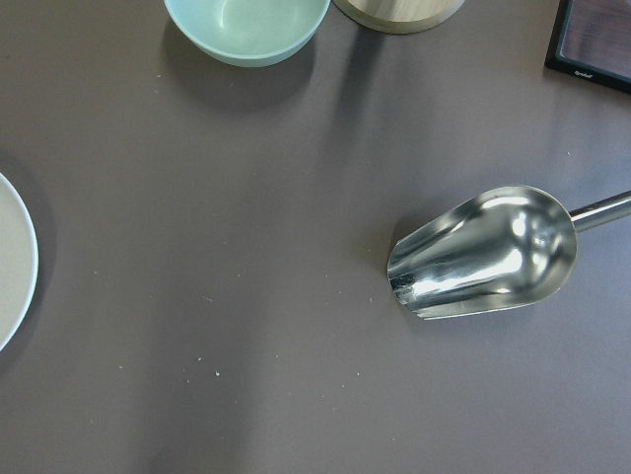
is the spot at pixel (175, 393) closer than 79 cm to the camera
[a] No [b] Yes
b
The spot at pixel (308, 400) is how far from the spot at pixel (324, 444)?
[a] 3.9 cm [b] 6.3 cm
a
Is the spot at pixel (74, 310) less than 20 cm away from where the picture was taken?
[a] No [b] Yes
a
